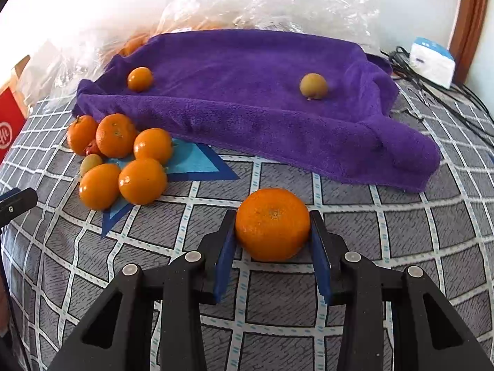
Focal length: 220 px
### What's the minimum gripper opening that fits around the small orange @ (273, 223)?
36 mm

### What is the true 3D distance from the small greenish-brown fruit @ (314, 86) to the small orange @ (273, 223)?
146 mm

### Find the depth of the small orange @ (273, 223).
97 mm

